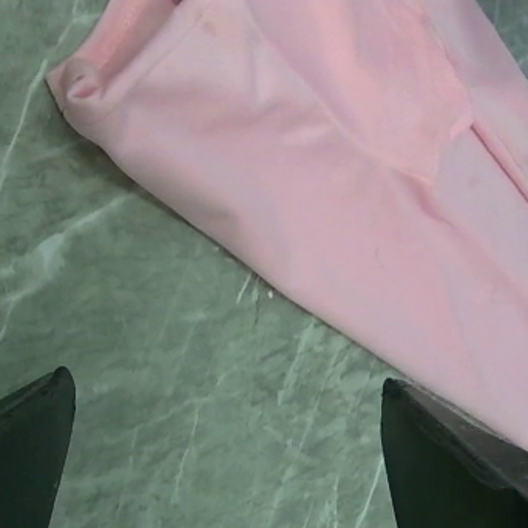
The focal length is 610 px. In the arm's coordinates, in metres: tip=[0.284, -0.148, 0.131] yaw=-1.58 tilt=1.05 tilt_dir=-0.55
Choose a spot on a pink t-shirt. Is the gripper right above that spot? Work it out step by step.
Pink t-shirt: at (375, 145)
Where the gripper would land: (31, 350)
Gap right in the picture ≈ 0.208 m
Gap up in the picture ≈ 0.115 m
Picture right, in the arm's axes = (cos(yaw), sin(yaw)) = (cos(-1.58), sin(-1.58)) = (-0.009, -1.000)
Picture up, in the arm's axes = (-sin(yaw), cos(yaw)) = (1.000, -0.009)
Move = gap right × picture right + gap up × picture up = 0.208 × (-0.009, -1.000) + 0.115 × (1.000, -0.009) = (0.113, -0.209) m
Target = tip + move = (0.284, -0.148) + (0.113, -0.209) = (0.397, -0.357) m
Distance to move = √(0.113² + (-0.209)²) = 0.238 m
Lined up (within 0.02 m)? 0.238 ≥ 0.02, so no
